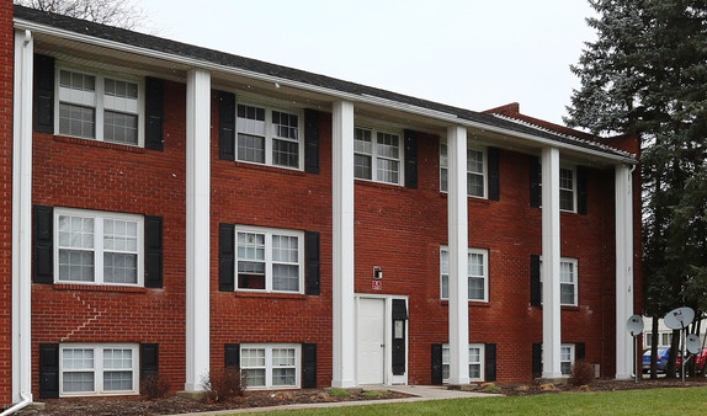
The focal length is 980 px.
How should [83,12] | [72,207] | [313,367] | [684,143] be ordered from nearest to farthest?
1. [72,207]
2. [313,367]
3. [684,143]
4. [83,12]

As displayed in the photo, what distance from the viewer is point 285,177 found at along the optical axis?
2072 cm

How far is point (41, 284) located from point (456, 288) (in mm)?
9794

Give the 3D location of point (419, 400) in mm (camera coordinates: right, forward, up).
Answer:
(1133, 17271, -3369)

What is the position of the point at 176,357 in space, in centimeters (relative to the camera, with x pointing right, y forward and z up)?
(-344, 1881, -291)

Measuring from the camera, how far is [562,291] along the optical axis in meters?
27.2

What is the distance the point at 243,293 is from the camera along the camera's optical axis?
19.6m

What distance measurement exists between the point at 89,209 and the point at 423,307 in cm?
877

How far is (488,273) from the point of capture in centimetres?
2502

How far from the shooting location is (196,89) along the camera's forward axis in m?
18.6

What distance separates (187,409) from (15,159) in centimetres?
524

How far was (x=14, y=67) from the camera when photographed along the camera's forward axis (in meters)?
16.6

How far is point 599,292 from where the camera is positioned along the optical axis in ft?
92.8

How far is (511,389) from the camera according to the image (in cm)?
2109

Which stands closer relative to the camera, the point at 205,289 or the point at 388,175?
the point at 205,289

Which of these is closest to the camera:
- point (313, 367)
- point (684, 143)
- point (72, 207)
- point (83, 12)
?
point (72, 207)

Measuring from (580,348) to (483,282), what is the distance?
14.6 feet

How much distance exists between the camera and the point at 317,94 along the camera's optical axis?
20.3m

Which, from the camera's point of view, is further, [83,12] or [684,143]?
[83,12]

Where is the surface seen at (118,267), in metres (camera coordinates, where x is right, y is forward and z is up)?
(-4.45, 18.27, -1.13)

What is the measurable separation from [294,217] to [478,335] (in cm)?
635

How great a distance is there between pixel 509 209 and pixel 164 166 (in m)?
10.2

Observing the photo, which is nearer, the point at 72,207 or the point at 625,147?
the point at 72,207
